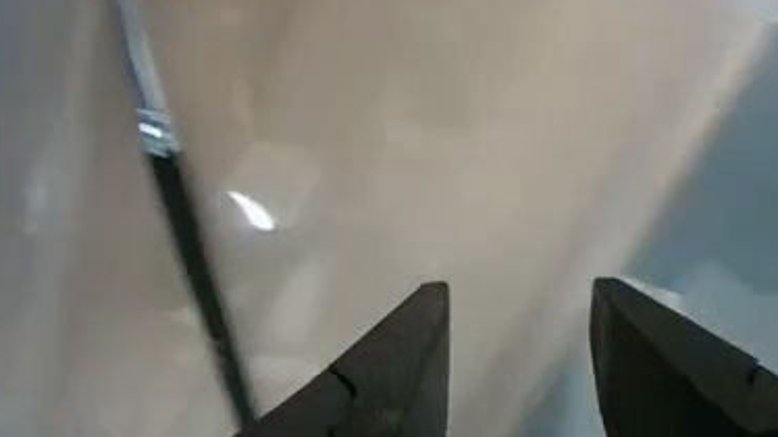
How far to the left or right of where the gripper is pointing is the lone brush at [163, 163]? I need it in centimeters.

left: 7.0 centimetres

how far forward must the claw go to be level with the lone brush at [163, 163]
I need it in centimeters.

about 3.3 centimetres

